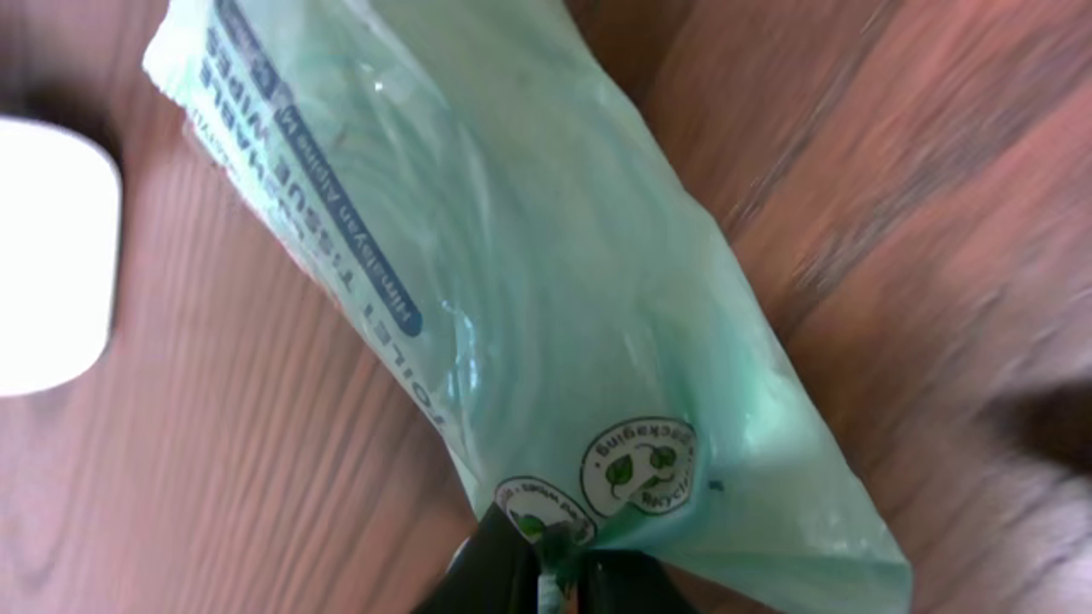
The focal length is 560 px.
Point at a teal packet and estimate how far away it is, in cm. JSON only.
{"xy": [422, 130], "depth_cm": 8.0}
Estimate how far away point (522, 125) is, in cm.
7.8
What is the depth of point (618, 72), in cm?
8.7
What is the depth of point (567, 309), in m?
0.08
